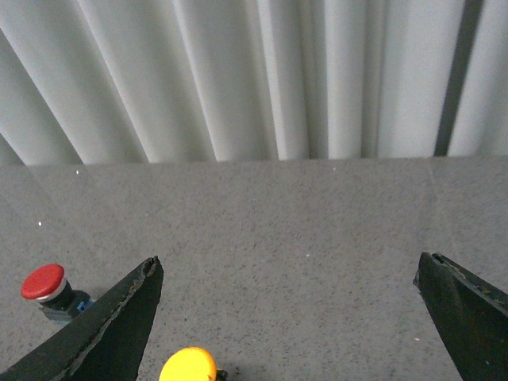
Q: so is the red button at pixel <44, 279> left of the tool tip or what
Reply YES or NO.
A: YES.
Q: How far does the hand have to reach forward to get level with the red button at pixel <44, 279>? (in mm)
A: Roughly 145 mm.
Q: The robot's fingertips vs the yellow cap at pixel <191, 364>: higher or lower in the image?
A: Higher.
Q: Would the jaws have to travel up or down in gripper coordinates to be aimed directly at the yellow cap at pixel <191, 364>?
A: Down.
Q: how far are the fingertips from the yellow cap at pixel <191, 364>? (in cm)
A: Roughly 15.7 cm.
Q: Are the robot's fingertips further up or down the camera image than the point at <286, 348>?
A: Up.
